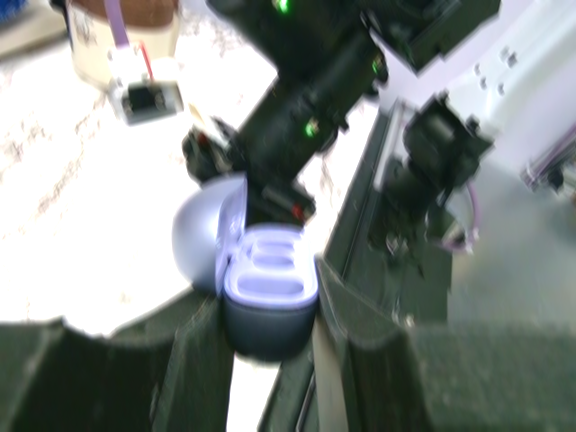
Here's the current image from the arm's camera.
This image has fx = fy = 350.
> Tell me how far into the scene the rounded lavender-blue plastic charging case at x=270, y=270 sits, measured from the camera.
About 105 millimeters
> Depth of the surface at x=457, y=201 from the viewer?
About 552 millimeters
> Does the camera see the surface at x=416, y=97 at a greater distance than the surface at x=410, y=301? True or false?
True
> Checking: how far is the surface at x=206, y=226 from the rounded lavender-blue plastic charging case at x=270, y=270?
About 25 millimeters
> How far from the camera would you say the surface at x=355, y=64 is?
About 222 millimeters
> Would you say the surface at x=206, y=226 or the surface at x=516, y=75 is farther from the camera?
The surface at x=516, y=75
